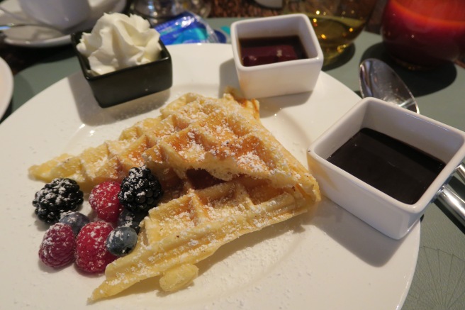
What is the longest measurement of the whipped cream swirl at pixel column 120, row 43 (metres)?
Probably 0.051m.
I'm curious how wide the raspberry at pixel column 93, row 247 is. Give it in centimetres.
Something like 1.9cm.
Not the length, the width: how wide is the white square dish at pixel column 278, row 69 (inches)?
2.2in wide.
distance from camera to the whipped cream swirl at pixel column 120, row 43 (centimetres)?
The whipped cream swirl at pixel column 120, row 43 sits about 27.1cm away.
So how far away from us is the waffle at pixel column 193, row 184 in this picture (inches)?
Estimated at 9.2in.
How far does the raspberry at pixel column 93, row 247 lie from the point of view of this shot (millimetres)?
Looks like 206mm.
